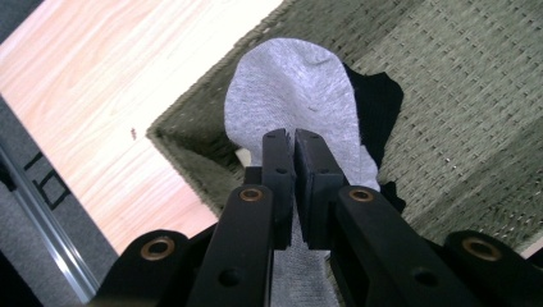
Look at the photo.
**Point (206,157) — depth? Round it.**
About 27 cm from the camera.

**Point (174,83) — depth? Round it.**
About 33 cm from the camera.

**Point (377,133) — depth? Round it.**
About 27 cm from the camera.

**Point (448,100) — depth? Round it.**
About 29 cm from the camera.

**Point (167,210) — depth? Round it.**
About 33 cm from the camera.

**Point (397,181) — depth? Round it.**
About 29 cm from the camera.

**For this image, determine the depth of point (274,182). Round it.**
8 cm or so.

